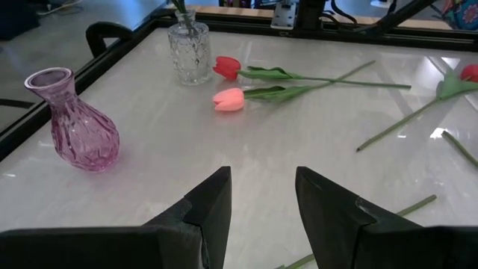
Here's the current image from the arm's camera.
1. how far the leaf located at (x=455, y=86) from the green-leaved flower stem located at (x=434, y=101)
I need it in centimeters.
6.4 centimeters
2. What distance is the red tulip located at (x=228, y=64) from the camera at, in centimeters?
39.1 centimeters
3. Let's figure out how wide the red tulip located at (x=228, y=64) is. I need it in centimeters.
3.5 centimeters
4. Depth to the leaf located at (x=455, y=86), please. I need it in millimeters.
391 millimeters
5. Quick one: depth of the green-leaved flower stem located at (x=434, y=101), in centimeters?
37.0 centimeters
